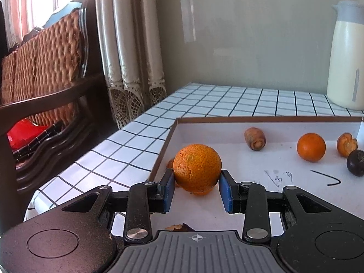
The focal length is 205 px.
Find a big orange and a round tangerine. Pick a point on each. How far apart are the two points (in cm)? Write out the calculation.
Big orange: at (198, 172), depth: about 13.9 cm
Round tangerine: at (311, 147), depth: about 24.4 cm
Difference across the image: about 15.3 cm
Depth difference = 24.4 - 13.9 = 10.5 cm
Distance = sqrt(difference across the image^2 + depth difference^2) = sqrt(15.3^2 + 10.5^2) = 18.6 cm
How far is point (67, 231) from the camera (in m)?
0.05
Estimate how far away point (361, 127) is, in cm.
27.6
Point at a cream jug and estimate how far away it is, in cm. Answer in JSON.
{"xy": [352, 57], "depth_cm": 35.8}
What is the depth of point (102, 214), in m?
0.07
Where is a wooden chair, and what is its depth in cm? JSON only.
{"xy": [41, 89], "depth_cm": 78.5}
